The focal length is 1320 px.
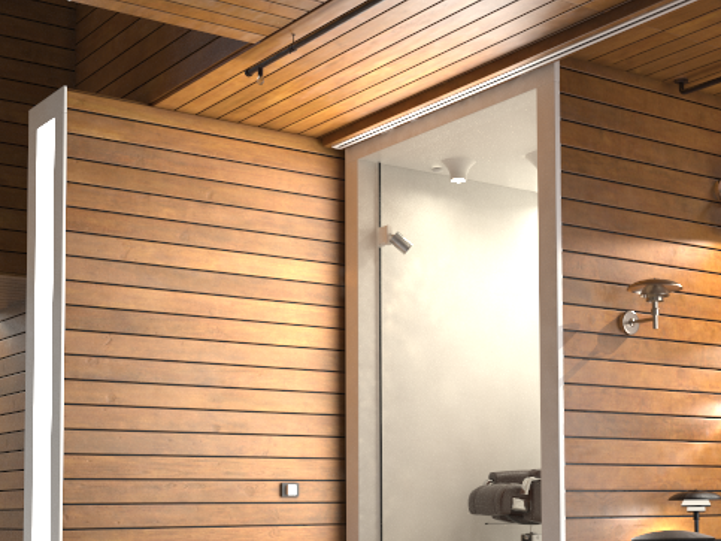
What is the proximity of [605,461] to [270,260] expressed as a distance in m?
2.53

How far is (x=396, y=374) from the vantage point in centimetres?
822

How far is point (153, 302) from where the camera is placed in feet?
25.1

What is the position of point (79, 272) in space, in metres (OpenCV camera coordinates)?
(-1.51, 0.03, 7.45)

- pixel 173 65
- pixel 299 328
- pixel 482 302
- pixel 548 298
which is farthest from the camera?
pixel 482 302

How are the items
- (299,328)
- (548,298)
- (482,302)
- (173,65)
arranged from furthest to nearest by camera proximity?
(482,302)
(299,328)
(173,65)
(548,298)

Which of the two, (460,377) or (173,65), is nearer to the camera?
(173,65)

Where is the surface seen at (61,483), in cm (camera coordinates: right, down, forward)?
(-158, 114, 720)

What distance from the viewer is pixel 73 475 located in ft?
23.8

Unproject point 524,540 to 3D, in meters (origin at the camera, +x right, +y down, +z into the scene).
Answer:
(0.99, 1.63, 7.89)

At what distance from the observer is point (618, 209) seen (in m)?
6.87

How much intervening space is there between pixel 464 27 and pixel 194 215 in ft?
7.15

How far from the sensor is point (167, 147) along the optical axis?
7.85 metres

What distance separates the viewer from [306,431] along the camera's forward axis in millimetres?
8029

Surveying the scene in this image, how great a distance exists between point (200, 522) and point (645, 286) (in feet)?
9.44

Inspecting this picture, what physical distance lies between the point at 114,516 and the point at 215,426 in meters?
0.79

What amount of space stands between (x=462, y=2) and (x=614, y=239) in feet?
4.91

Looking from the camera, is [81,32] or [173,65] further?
[81,32]

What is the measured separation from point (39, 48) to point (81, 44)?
254mm

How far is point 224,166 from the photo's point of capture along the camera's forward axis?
8018mm

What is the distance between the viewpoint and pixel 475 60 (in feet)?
22.7

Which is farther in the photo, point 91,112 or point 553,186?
point 91,112

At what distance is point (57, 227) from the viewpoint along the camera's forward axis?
7502 millimetres
